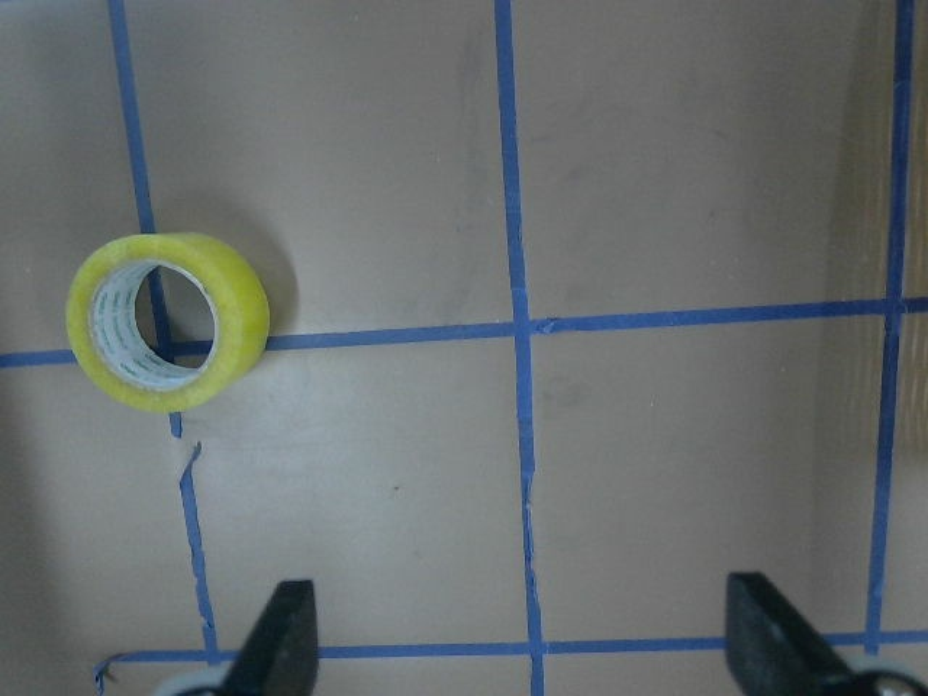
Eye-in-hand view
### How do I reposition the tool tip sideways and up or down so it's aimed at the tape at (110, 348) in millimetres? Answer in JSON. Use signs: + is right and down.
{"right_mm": -240, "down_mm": -31}

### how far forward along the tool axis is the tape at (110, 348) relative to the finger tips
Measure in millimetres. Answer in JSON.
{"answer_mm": 268}

